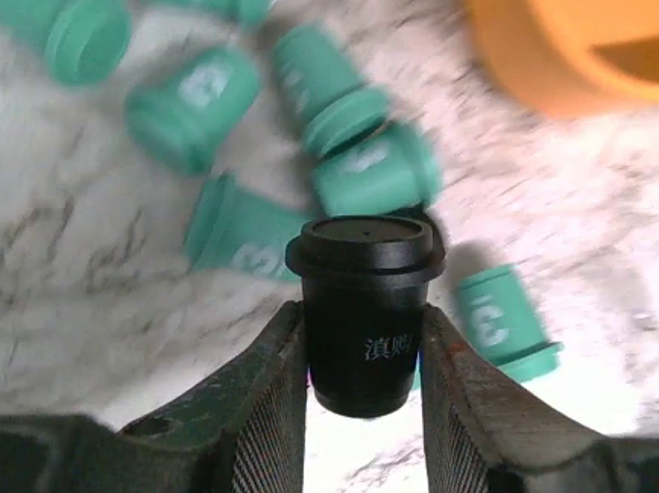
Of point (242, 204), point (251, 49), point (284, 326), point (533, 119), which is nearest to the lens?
point (284, 326)

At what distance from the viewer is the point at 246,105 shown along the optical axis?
0.217m

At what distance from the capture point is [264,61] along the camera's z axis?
0.237 meters

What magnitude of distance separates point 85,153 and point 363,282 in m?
0.141

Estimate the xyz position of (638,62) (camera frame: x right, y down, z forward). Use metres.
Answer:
(0.148, -0.088, 0.272)

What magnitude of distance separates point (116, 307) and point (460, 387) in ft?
0.521

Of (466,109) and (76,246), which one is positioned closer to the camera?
(76,246)

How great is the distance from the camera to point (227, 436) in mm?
72

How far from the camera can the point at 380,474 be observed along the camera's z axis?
0.756 feet

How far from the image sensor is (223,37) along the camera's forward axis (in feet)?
0.770

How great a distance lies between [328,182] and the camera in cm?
21.4

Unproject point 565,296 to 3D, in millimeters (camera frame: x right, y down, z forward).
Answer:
(104, 22, 255)

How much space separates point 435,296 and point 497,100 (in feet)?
0.300

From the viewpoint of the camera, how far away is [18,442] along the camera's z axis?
0.035 metres

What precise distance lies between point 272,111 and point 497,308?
116mm

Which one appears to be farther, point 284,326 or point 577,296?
point 577,296

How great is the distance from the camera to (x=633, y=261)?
264 millimetres

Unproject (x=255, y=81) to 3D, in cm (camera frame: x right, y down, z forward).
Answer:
(-2.6, -5.9, 21.6)

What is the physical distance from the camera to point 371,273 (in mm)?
124

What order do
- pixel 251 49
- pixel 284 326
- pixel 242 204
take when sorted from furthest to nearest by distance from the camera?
pixel 251 49 > pixel 242 204 > pixel 284 326

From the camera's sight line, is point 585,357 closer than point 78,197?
No

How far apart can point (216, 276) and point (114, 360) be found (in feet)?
0.149

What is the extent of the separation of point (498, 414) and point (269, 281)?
0.513 ft
